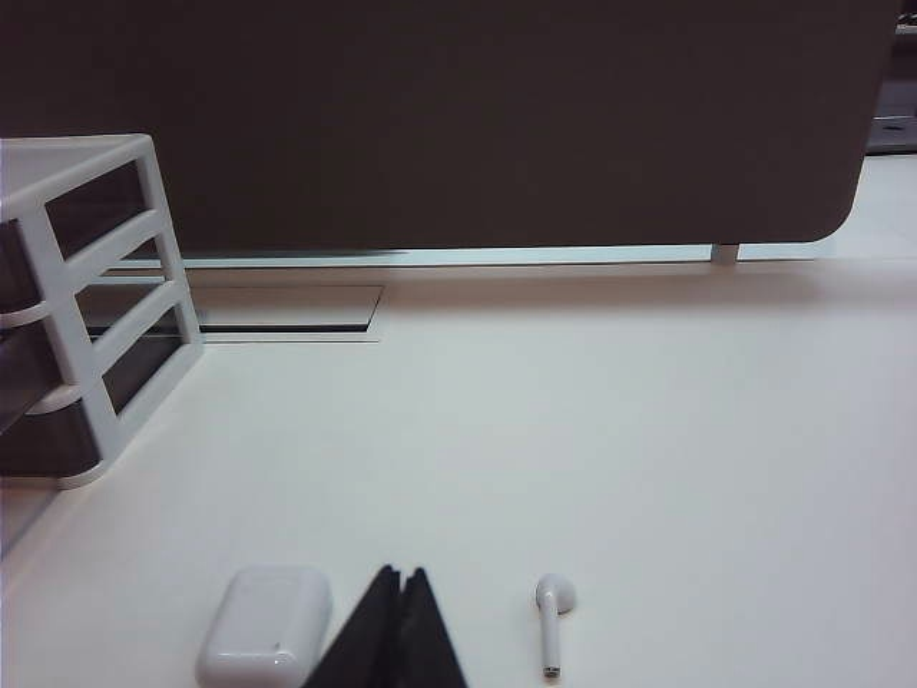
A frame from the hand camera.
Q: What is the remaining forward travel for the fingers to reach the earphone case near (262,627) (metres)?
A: 0.094 m
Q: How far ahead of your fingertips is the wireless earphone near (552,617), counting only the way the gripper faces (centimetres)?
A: 10.9 cm
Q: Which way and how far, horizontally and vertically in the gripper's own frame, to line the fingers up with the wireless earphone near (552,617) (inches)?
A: Right by 1.6 in / down by 6.1 in
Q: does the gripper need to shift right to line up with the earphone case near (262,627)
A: Nope
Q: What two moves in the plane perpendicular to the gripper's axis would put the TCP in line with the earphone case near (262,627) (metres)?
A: Left by 0.071 m / down by 0.143 m
